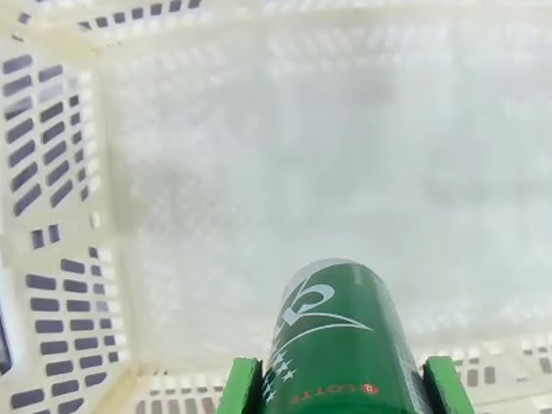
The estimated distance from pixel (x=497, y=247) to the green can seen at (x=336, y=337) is 23 cm.
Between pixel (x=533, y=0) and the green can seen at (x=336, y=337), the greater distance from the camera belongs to pixel (x=533, y=0).
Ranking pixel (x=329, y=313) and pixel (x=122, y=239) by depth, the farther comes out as pixel (x=122, y=239).
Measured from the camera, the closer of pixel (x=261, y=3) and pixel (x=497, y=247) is pixel (x=261, y=3).
